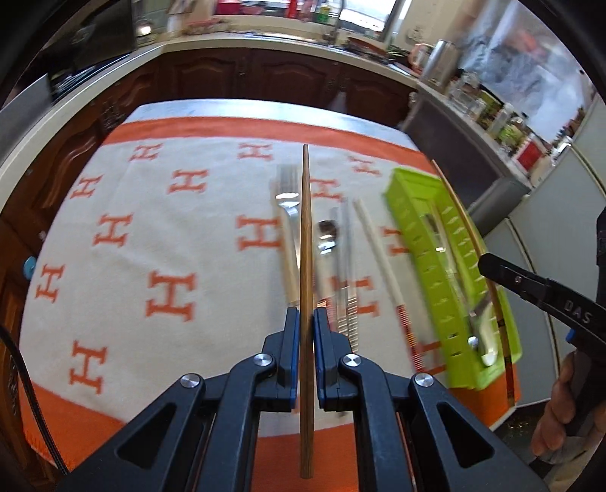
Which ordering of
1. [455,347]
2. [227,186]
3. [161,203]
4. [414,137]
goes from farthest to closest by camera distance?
[414,137]
[227,186]
[161,203]
[455,347]

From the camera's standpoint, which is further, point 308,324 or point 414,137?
point 414,137

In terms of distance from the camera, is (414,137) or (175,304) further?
(414,137)

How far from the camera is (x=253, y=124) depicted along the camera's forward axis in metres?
0.353

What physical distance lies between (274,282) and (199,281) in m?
0.070

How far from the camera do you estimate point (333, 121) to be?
434 millimetres

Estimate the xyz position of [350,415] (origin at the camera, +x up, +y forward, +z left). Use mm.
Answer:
(-135, 162, -41)

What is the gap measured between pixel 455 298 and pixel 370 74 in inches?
38.23

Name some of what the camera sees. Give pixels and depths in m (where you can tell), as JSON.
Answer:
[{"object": "white chopstick", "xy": [375, 250], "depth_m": 0.263}, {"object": "spoon", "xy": [327, 235], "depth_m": 0.247}, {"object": "brown wooden chopstick", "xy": [306, 235]}, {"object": "green tray", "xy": [413, 212], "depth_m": 0.259}, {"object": "fork", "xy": [285, 201], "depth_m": 0.269}]

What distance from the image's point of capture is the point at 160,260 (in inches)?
7.70

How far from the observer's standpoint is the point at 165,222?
0.218 m

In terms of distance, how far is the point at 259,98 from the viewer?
784 mm

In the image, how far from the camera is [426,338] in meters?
0.216

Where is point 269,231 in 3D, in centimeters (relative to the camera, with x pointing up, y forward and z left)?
(2.7, 24.2, 3.3)

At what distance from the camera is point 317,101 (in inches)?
32.58

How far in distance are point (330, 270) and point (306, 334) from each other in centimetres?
12.6

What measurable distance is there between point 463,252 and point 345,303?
0.219 m

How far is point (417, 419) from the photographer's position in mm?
54
